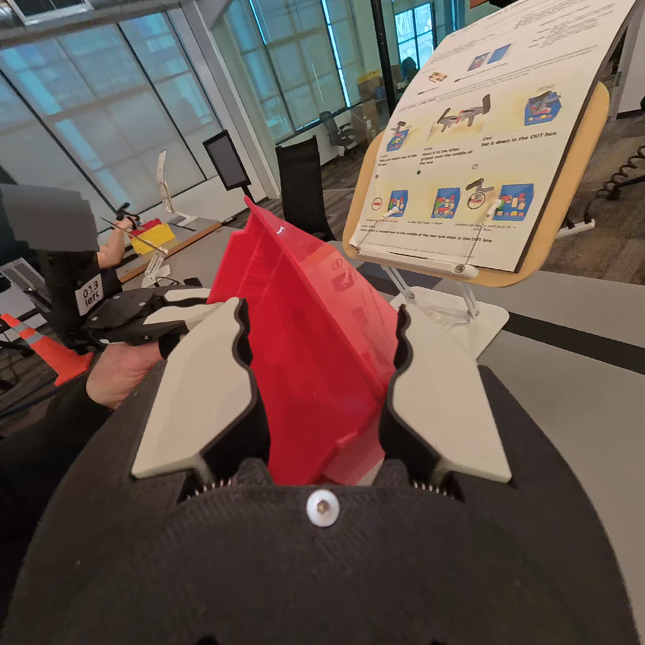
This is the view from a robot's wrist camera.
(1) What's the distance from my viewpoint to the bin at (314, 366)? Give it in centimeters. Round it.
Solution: 27 cm.
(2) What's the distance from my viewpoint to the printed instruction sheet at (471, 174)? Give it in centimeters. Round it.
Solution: 37 cm.
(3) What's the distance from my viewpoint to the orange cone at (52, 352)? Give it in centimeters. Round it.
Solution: 240 cm.
